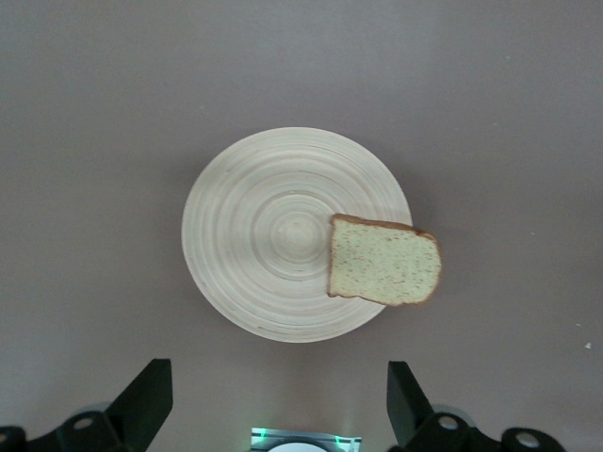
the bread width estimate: 13.7 cm.
